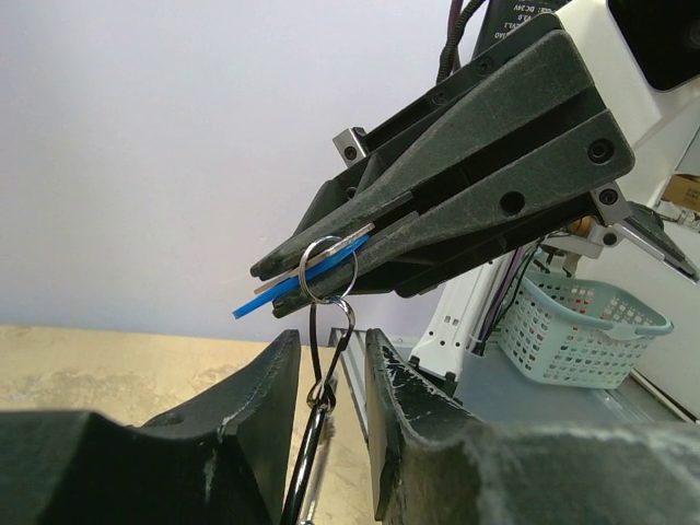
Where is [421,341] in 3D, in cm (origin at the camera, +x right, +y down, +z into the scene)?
(8.2, 9.3, 52.5)

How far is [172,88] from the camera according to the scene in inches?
23.64

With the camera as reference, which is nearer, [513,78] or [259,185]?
[513,78]

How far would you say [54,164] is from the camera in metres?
0.609

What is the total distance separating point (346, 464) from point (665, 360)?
2.328 meters

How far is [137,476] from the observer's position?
0.041 metres

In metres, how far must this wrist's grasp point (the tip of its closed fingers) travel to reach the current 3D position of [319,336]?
0.704

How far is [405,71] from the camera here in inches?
25.74

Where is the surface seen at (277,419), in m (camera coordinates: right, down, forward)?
(-0.018, 0.035, 0.096)

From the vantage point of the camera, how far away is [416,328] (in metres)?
0.877

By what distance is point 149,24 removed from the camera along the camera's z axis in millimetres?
565

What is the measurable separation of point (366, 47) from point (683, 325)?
2.252m

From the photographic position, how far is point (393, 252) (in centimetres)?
12.7

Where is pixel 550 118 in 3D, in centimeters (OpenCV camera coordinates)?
(6.2, -4.7, 13.5)

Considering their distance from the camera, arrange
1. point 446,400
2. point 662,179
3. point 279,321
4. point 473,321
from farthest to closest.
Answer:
point 662,179 → point 279,321 → point 473,321 → point 446,400

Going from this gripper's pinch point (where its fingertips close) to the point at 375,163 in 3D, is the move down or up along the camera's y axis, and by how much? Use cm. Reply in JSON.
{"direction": "up", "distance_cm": 6.5}

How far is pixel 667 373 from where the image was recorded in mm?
2196

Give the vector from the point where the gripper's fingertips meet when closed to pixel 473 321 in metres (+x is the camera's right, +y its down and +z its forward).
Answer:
(0.151, 0.042, 0.367)

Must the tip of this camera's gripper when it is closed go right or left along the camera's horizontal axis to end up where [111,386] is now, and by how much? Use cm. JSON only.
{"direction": "left", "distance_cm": 32.9}

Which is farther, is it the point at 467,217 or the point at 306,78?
the point at 306,78

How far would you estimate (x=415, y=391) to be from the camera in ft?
0.294

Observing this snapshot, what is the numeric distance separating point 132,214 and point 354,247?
642 millimetres

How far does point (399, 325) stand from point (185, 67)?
0.585m

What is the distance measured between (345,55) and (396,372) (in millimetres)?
627

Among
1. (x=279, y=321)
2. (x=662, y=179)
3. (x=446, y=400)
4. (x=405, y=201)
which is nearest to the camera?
(x=446, y=400)

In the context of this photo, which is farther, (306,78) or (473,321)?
(306,78)

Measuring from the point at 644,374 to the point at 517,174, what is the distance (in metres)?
2.765
